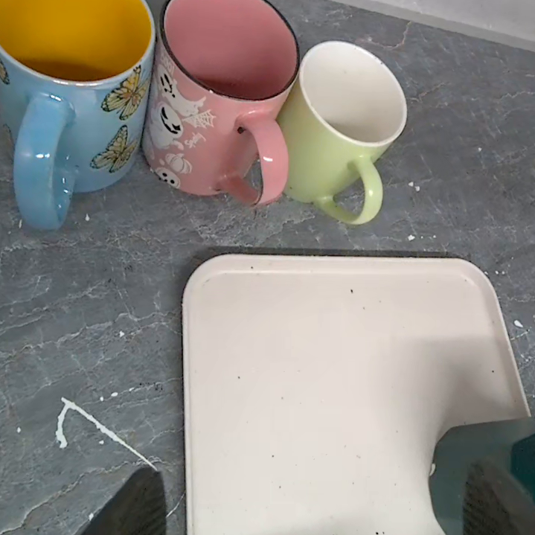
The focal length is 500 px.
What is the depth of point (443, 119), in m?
0.53
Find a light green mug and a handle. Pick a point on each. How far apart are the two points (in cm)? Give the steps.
Light green mug: pixel (344, 110), depth ≈ 39.1 cm
Handle: pixel (42, 184), depth ≈ 25.6 cm
Offset across the image ≈ 17.4 cm
Depth offset = 39.1 - 25.6 = 13.5 cm
Distance = √(offset across the image² + depth offset²) = √(17.4² + 13.5²) = 22.0 cm
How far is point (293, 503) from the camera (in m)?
0.31
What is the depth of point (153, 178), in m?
0.37
